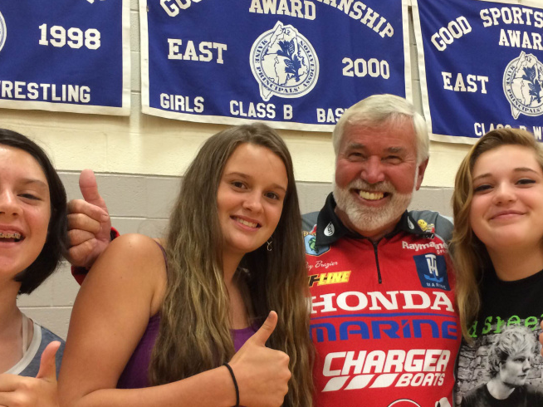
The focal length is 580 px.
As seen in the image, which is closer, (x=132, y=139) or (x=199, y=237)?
(x=199, y=237)

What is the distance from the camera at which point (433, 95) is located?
3.33 meters

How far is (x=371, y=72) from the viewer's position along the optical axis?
325 cm

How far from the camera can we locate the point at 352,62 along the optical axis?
10.6 ft

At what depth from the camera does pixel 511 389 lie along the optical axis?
1.46 metres

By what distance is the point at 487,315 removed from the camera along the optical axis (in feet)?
5.33

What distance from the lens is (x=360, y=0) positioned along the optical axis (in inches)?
130

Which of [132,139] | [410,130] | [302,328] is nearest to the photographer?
[302,328]

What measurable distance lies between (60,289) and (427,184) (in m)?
2.01

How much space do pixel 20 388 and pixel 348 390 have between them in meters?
0.84

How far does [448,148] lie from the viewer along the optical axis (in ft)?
10.9

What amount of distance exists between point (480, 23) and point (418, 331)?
8.28 feet

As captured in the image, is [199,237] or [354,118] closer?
[199,237]

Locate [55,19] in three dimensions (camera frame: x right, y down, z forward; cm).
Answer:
(-102, -87, 283)

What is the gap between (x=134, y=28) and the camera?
2.97 meters

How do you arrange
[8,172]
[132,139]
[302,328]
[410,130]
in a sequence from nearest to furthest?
[8,172] → [302,328] → [410,130] → [132,139]

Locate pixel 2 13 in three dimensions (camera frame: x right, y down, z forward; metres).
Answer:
(-1.24, -0.87, 2.78)

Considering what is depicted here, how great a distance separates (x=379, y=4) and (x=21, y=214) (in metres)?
2.63

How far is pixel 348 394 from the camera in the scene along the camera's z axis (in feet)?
5.09

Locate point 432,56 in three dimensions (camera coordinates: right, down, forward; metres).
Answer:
(0.94, -0.86, 3.37)

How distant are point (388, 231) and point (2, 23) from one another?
2.07m

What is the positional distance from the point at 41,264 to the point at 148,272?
27cm

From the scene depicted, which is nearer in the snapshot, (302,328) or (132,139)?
(302,328)
